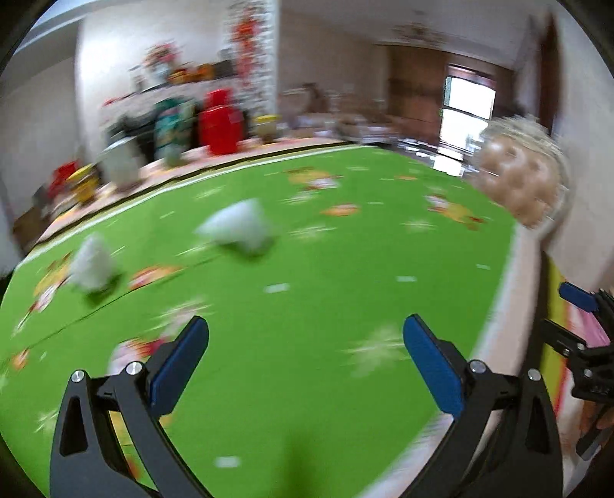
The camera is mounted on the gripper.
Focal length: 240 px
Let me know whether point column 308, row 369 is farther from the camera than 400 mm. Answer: nope
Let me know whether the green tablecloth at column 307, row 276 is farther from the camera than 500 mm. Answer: nope
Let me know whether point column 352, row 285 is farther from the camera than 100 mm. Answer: yep
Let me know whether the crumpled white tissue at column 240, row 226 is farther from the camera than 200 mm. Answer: yep
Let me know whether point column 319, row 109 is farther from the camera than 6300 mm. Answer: nope
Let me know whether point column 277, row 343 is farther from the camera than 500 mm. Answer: nope
